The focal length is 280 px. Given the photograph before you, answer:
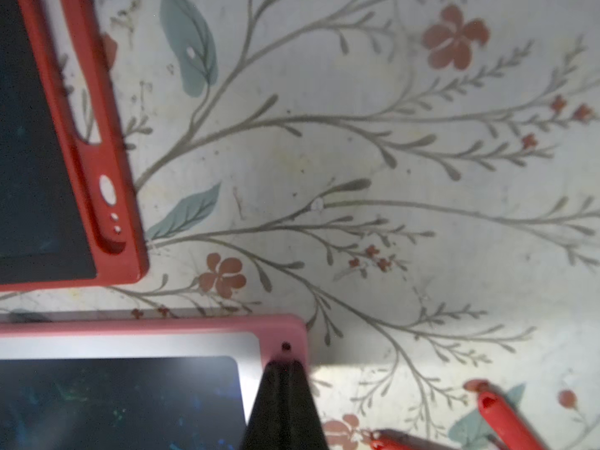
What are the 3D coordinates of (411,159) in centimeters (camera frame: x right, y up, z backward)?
(3.1, 1.7, -8.0)

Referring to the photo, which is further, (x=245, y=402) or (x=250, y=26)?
(x=245, y=402)

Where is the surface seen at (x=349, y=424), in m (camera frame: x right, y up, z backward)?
(0.018, -0.070, -0.108)

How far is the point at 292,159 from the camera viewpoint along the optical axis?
81 millimetres

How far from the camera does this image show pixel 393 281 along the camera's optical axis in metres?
0.09

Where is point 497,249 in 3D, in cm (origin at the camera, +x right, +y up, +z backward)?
(5.9, -0.7, -8.7)

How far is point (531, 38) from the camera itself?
71 millimetres

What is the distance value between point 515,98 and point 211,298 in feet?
0.34

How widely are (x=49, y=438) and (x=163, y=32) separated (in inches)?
5.81

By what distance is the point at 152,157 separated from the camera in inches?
3.21

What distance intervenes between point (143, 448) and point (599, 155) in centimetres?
17.5

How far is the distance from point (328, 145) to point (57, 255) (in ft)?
0.30

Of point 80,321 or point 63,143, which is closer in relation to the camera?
point 63,143

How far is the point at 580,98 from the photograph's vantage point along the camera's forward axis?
74 mm

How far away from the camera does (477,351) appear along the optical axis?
9.7cm

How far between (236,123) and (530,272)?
0.10 meters

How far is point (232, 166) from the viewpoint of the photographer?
82 mm

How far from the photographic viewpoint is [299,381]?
83 millimetres

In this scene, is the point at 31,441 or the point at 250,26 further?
the point at 31,441

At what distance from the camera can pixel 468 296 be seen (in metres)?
0.09

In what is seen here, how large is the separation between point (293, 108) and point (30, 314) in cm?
11.6
